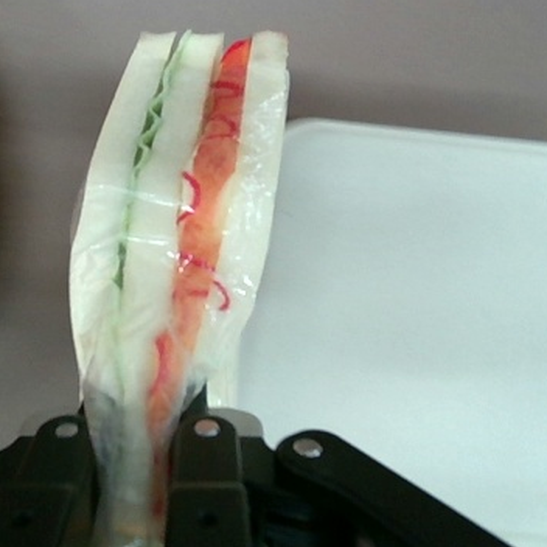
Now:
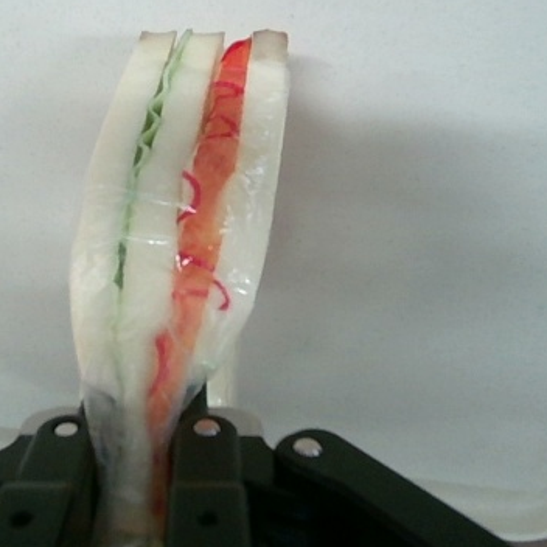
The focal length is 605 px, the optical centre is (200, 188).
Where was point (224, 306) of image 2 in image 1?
moved
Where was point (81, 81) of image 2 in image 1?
[481, 286]
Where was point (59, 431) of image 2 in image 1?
on the gripper
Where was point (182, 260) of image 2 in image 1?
moved
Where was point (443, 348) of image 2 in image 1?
out of view
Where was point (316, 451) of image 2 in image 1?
on the gripper
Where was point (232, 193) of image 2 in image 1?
moved
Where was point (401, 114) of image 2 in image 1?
out of view
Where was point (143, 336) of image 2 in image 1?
moved
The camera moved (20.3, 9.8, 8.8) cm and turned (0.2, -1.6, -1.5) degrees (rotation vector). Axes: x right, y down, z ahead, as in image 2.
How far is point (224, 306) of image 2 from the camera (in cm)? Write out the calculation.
In image 1: it moved, so can't triangulate
Depth ≈ 13.8 cm
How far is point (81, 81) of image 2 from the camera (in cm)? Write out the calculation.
In image 1: (481, 286)
Lens distortion: small
Without the rotation = (481, 286) rotated by (-0.2, 1.6, 1.5) degrees = (499, 297)
Disparity in x = 499 - 81 = 418 px
Pixels from centre = 499 - 200 = 299 px
Depth = (focal length × move right - pixels from centre × move ahead) / disparity = (605 × 20.3 - 299 × 8.8) / 418 = (12281.5 - 2631.2) / 418 = 9650.3 / 418 = 23.1 cm
